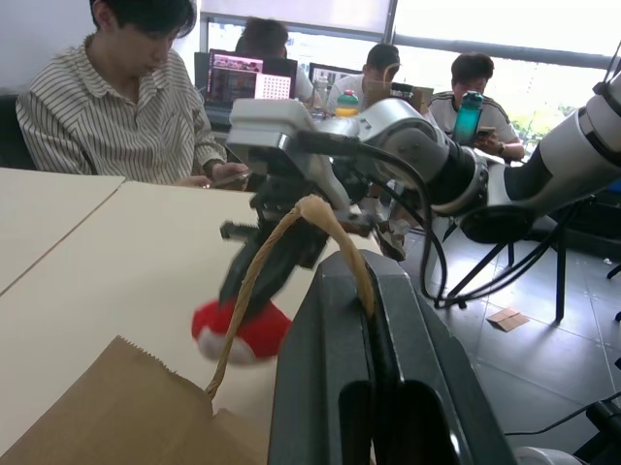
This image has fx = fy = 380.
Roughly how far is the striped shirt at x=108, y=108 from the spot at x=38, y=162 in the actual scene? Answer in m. 0.201 meters
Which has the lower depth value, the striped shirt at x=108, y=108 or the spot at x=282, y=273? the spot at x=282, y=273
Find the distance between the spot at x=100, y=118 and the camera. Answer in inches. 34.8 inches
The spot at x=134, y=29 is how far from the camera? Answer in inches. 32.5 inches
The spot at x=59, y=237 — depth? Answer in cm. 49.6 centimeters
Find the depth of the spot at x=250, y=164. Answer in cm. 22.2 centimeters
